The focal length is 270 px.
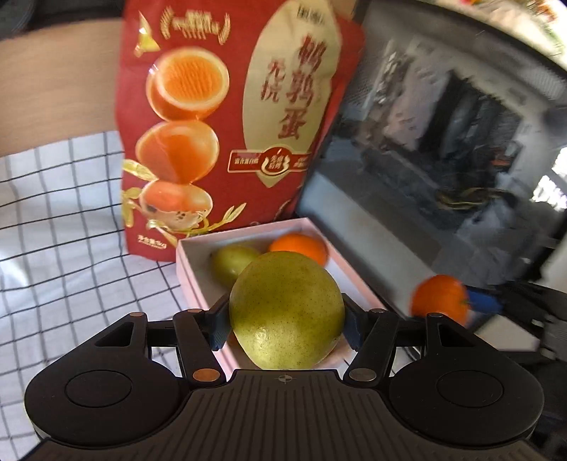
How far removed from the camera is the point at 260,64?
21.9 cm

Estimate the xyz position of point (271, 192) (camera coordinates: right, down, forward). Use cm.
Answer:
(-1.5, -5.3, 33.3)

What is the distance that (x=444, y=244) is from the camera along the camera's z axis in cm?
35.6

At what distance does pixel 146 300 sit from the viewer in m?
0.289

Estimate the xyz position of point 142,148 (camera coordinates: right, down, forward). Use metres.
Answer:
(-0.142, -0.086, 0.230)

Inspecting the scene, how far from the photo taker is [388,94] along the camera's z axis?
0.381 m

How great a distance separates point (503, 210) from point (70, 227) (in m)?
0.614

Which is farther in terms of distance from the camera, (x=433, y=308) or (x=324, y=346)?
(x=433, y=308)

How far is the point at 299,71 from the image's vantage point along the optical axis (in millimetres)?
243

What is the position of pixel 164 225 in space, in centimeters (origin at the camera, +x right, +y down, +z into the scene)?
(-14.2, -1.1, 29.4)

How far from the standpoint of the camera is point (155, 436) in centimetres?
3.8

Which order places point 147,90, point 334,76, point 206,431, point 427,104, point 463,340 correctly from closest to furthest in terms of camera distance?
point 206,431 → point 463,340 → point 147,90 → point 427,104 → point 334,76

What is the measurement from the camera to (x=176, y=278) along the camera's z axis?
1.078 feet

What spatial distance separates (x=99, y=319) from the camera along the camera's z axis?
0.803 ft

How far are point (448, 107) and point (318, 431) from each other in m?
0.327

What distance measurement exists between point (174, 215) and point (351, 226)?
0.788 ft

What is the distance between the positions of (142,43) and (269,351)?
0.830 feet

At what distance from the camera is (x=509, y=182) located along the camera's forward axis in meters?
0.285

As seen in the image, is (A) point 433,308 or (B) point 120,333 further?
(A) point 433,308

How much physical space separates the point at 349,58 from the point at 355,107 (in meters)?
0.126

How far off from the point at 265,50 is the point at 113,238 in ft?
0.959

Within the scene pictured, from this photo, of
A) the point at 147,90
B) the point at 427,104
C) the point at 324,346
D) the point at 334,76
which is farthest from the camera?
the point at 334,76
